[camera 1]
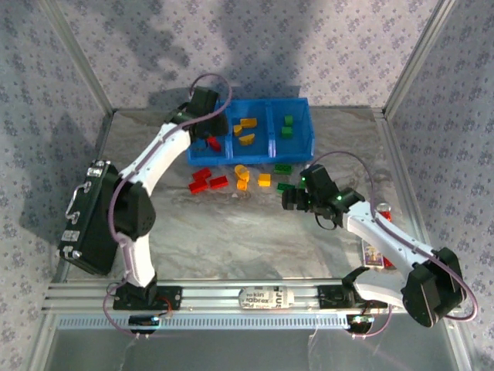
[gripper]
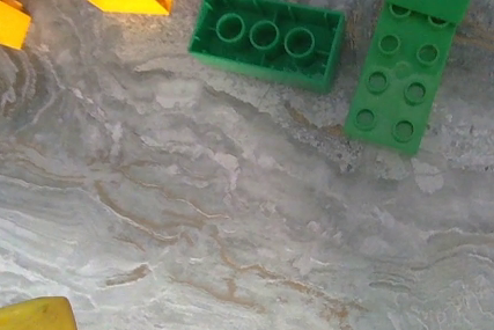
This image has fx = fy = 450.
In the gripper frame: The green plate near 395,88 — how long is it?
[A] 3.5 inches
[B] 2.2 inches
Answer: B
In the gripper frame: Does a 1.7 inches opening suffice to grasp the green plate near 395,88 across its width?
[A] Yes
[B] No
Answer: A
